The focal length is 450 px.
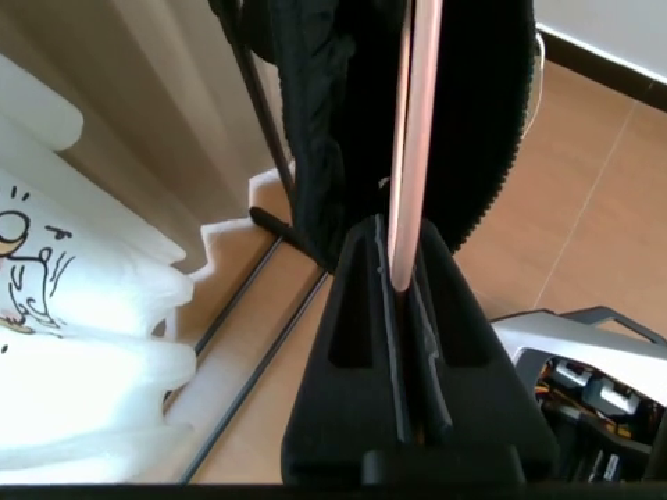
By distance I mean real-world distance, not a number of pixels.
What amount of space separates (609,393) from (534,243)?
467 mm

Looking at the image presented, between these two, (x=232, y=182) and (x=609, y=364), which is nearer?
(x=609, y=364)

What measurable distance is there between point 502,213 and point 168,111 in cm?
88.7

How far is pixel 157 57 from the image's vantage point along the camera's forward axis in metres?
0.73

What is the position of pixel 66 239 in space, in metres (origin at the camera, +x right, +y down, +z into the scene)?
(-0.321, -0.012, 0.563)

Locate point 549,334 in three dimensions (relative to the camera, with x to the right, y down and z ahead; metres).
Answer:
(0.342, 0.132, 0.686)

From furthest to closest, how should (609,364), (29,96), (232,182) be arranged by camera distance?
(232,182)
(609,364)
(29,96)

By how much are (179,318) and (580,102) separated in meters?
1.33

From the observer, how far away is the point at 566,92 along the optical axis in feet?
4.49

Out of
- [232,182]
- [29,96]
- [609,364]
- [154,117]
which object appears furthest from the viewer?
[232,182]

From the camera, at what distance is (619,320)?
91.3cm

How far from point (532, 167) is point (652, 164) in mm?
346

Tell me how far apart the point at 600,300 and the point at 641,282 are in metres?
0.13

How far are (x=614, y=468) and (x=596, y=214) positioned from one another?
27.75 inches

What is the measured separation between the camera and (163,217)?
0.96 metres

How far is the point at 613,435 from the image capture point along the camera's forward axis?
785mm

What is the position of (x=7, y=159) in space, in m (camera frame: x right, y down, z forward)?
(-0.343, -0.096, 0.496)

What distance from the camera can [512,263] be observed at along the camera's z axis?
1187 mm

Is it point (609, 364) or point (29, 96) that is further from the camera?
point (609, 364)

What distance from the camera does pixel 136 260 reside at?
2.336 ft

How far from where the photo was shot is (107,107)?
2.535 feet

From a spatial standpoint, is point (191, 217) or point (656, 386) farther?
point (191, 217)

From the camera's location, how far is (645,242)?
1.18 metres
